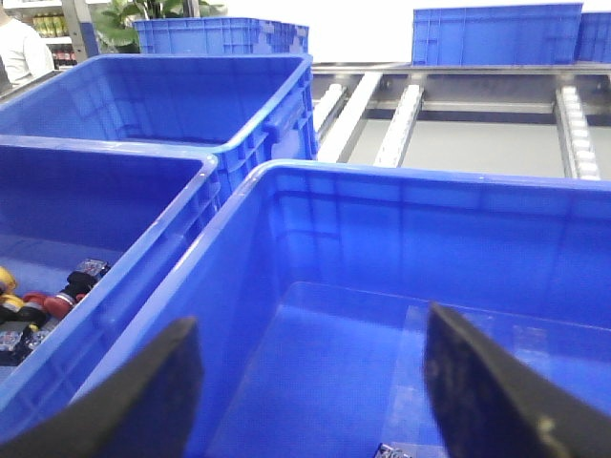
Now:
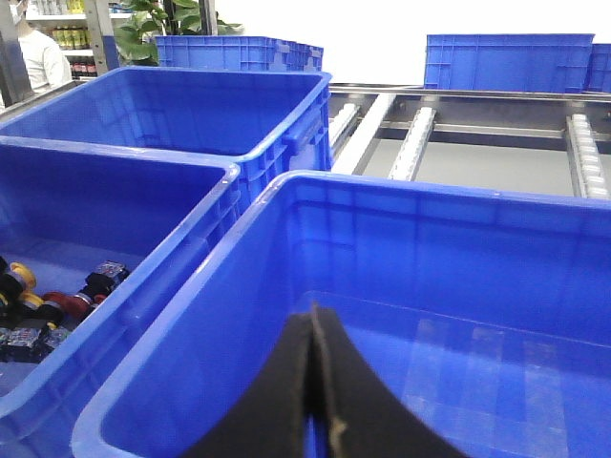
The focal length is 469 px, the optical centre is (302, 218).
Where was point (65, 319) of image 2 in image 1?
[47, 320]
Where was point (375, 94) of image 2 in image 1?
[361, 74]
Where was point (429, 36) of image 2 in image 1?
[415, 11]
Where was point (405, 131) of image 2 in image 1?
[392, 111]
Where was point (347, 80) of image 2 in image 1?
[335, 59]
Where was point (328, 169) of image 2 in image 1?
[314, 154]
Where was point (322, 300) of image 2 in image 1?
[309, 290]
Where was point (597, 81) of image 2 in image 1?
[587, 51]
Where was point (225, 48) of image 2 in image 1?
[207, 30]
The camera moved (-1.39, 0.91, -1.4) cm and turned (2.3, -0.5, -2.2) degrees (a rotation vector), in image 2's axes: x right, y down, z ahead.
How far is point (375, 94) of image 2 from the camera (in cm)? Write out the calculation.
In image 1: (361, 74)
Lens distortion: small
With the camera's turn undone = (361, 74) rotated by (-2.3, 0.5, 2.2) degrees = (370, 97)
Shift in x = 370 − 375 = -5 px, too small to triangulate
Depth by eye ≈ 109.6 cm
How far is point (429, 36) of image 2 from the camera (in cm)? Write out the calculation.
In image 1: (415, 11)
Lens distortion: small
With the camera's turn undone = (415, 11) rotated by (-2.3, 0.5, 2.2) degrees = (425, 37)
Shift in x = 425 − 429 = -4 px, too small to triangulate
Depth by eye ≈ 135.4 cm
